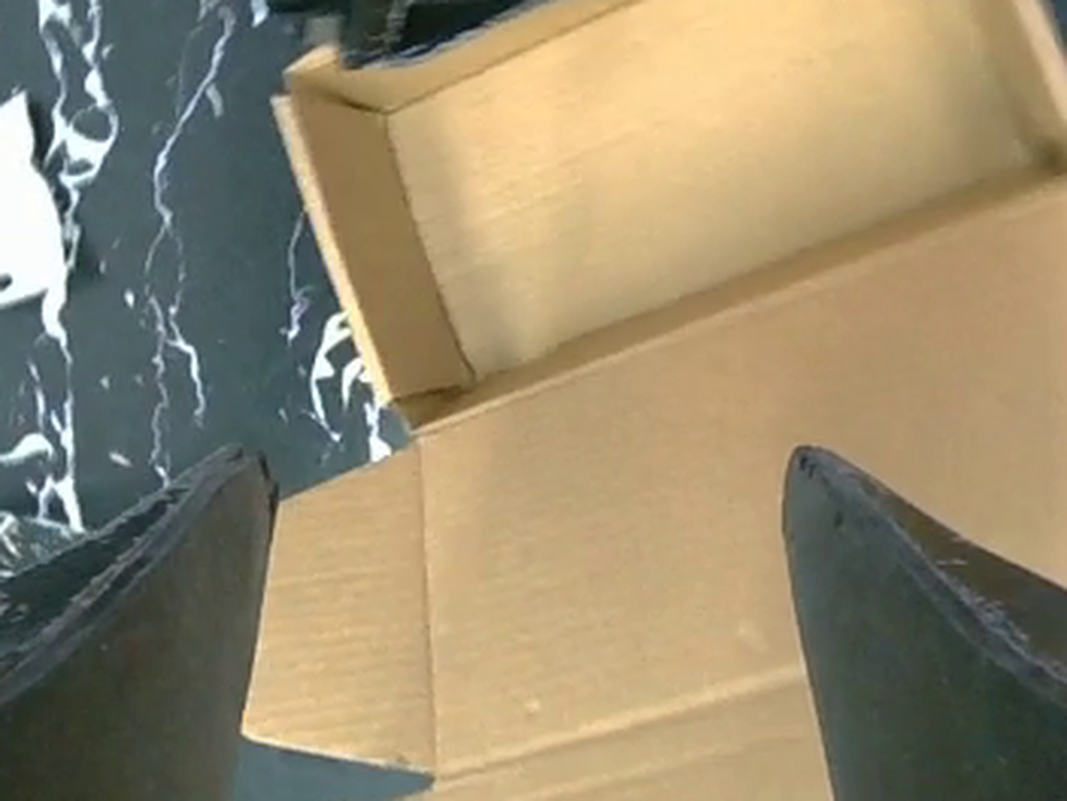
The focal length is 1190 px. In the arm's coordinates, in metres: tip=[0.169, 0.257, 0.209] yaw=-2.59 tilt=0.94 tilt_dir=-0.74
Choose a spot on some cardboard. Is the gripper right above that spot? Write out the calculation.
Cardboard: pixel (753, 201)
Spot straight below the gripper: (739, 429)
Error right in the picture: about -0.009 m
Error up in the picture: about 0.060 m
Picture right, in the arm's axes = (cos(yaw), sin(yaw)) = (cos(-2.59), sin(-2.59)) = (-0.852, -0.524)
Picture up, in the arm's axes = (-sin(yaw), cos(yaw)) = (0.524, -0.852)
Move = error right * picture right + error up * picture up = -0.009 * (-0.852, -0.524) + 0.060 * (0.524, -0.852) = (0.039, -0.046) m
New position = tip + move = (0.169, 0.257) + (0.039, -0.046) = (0.208, 0.211) m
Distance to move = sqrt(0.039^2 + (-0.046)^2) = 0.060 m
Lined up (within 0.02 m)? 0.060 >= 0.02, so no
